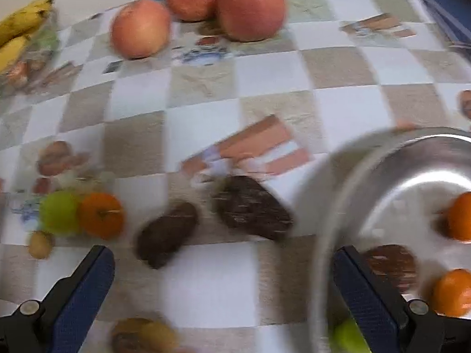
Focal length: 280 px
the wrinkled dark-brown date-like fruit at (244, 206) broader than 1 cm
(yes/no) Answer: yes
Can you estimate how long the wrinkled dark-brown date-like fruit at (244, 206) is in centimeters? No need to be exact. Answer: 5 cm
Please determine how far apart the steel bowl at (395, 198) and the checkered cloth at (234, 293) are. Measure in centimeters. No need to be exact. Answer: 14 cm
